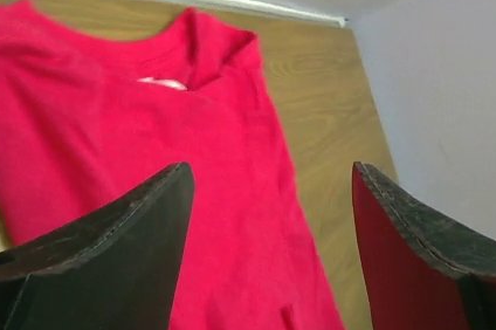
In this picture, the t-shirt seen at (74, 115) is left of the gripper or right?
Left

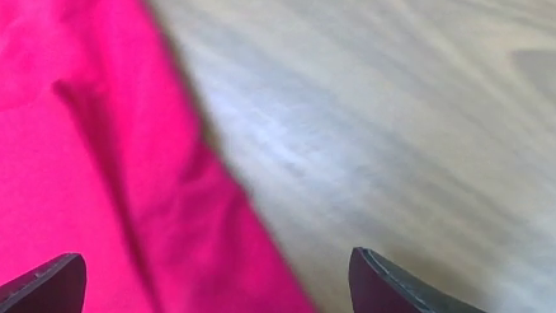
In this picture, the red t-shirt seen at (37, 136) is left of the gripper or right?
Left

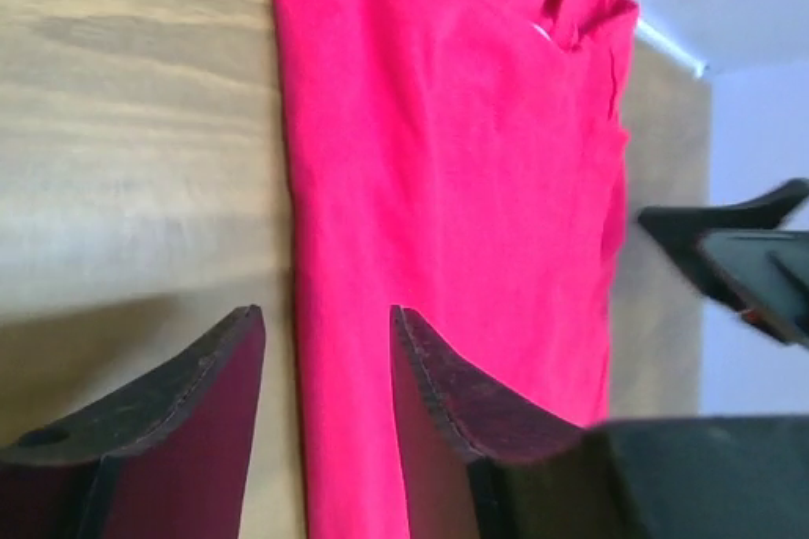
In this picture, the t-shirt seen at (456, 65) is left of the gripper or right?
Right

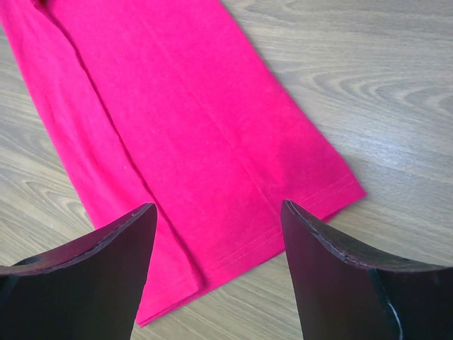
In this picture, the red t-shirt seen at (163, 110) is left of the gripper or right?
Left

